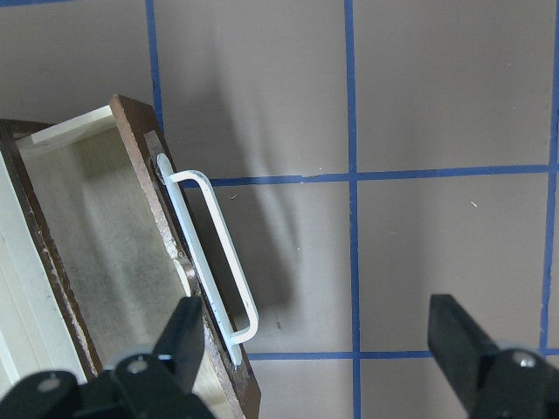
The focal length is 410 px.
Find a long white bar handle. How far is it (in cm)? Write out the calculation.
Pixel: (233, 338)
Endpoints: (183, 171), (245, 341)
Size in the image = √((245 − 183)² + (341 − 171)²) = 181 px
Actual size ≈ 16.8 cm
Distance from the camera = focal length × actual size ÷ size in the image = 410 × 16.8 ÷ 181 = 38.1 cm
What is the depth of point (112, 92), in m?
0.508
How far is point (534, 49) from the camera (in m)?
0.472
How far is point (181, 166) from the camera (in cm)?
51.8
